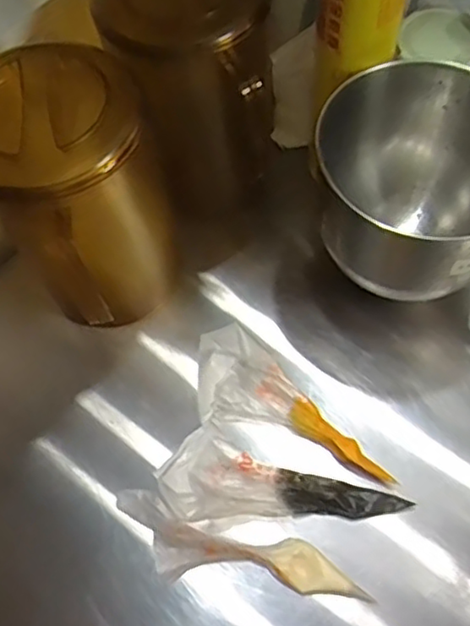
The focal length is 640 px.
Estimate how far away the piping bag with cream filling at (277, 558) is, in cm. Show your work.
Edge pixels: (120, 509), (357, 584)
Physical size ≈ 24.3 cm
Size in pixels = sqrt((357 - 120)^2 + (584 - 509)^2) = 249 px
Distance = focal length * physical size / size in pixels = 640 * 24.3 / 249 = 62.5 cm
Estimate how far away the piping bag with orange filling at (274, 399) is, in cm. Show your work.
Edge pixels: (230, 323), (389, 486)
Physical size ≈ 24.7 cm
Size in pixels = sqrt((389 - 230)^2 + (486 - 323)^2) = 228 px
Distance = focal length * physical size / size in pixels = 640 * 24.7 / 228 = 69.3 cm
